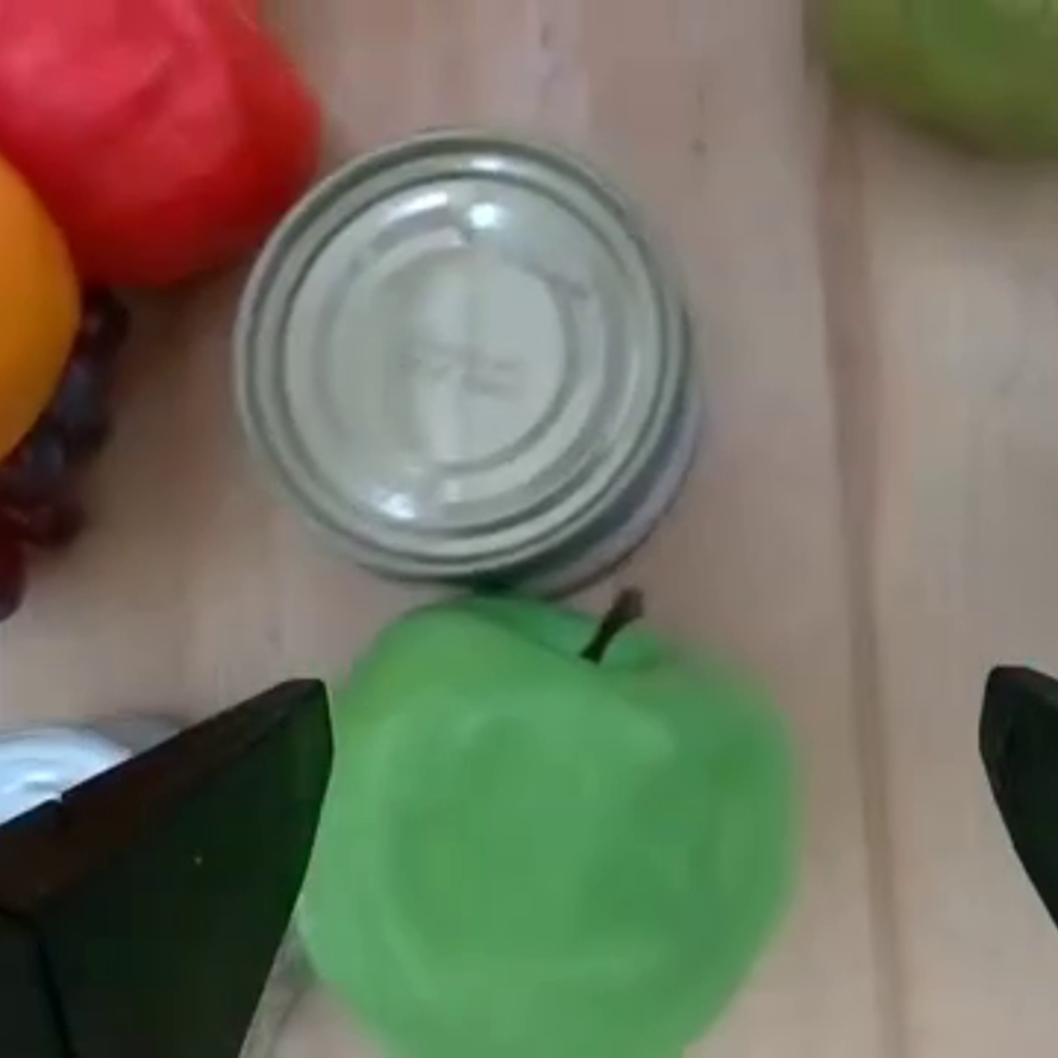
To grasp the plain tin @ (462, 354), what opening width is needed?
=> 8.0 cm
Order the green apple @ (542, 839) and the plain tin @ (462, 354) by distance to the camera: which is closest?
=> the green apple
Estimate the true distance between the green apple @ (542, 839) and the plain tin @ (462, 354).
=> 8.0 cm
